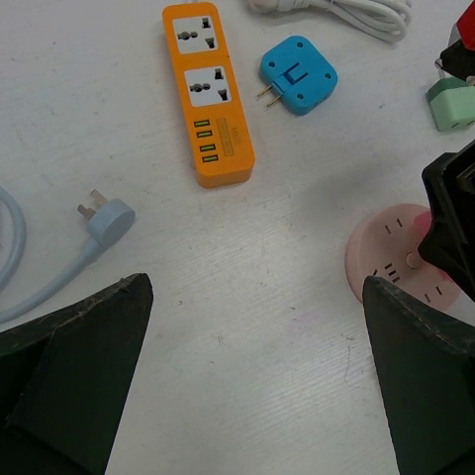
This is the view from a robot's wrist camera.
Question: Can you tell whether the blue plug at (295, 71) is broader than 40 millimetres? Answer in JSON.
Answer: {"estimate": true}

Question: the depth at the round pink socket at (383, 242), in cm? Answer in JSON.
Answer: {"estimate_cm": 32.8}

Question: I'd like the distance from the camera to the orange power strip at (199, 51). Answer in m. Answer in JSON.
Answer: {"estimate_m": 0.330}

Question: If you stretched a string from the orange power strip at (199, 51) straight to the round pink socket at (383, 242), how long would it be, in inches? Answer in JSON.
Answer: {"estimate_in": 8.9}

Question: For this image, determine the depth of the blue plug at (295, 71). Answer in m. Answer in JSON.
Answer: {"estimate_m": 0.358}

